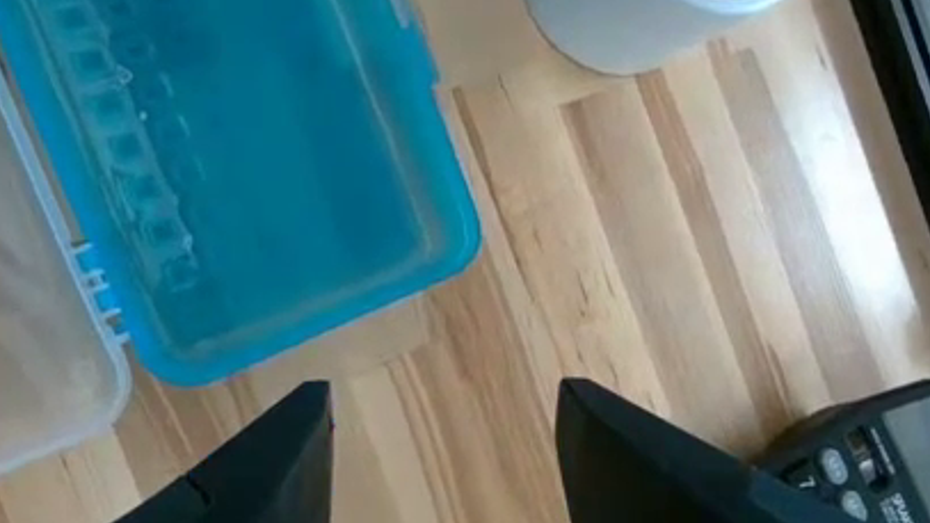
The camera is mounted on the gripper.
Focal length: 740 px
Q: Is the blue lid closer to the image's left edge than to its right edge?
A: yes
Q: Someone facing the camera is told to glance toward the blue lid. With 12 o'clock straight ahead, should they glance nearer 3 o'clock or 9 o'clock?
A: 3 o'clock
